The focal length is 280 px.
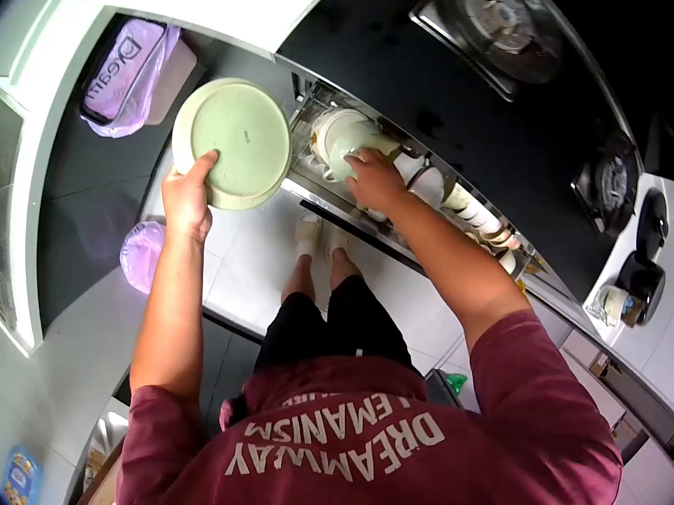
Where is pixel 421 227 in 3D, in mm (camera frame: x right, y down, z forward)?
(115, -35, 366)

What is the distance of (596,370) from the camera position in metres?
1.205

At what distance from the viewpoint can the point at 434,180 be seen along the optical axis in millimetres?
625

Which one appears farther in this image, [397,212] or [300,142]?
[300,142]

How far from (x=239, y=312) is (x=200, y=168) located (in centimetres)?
106.6

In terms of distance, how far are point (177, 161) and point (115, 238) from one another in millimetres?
926

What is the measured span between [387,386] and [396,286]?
102.9 centimetres

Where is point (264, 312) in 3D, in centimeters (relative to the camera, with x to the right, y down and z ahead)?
(-34.3, 28.1, 125.1)

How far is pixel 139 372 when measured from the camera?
0.789ft

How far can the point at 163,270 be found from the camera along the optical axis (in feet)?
0.898

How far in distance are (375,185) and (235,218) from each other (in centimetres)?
83.9

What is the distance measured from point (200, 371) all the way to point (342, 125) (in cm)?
54.0

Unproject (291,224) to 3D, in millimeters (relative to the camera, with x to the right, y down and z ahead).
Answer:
(-190, -114, 1131)

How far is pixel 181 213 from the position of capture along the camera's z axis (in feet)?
0.933

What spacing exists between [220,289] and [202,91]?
1.066m

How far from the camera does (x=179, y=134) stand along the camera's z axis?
0.287 meters

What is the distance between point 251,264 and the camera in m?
1.177

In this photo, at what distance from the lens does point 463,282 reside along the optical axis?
305 mm

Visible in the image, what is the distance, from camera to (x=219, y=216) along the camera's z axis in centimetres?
110.2
